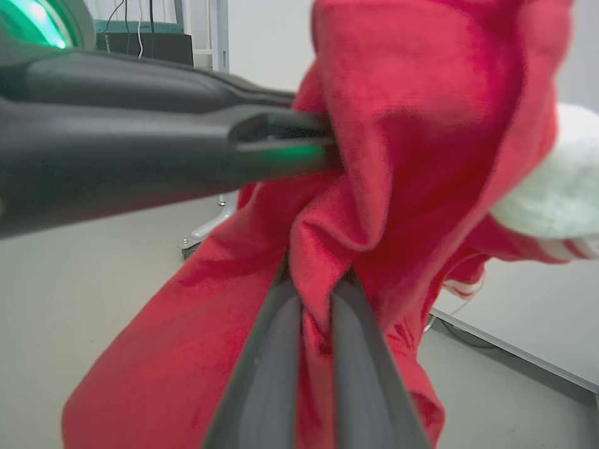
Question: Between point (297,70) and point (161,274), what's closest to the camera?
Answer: It looks like point (297,70) is nearer.

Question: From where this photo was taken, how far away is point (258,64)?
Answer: The camera is 26 inches from point (258,64).

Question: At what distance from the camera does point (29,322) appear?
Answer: About 26 inches from the camera.

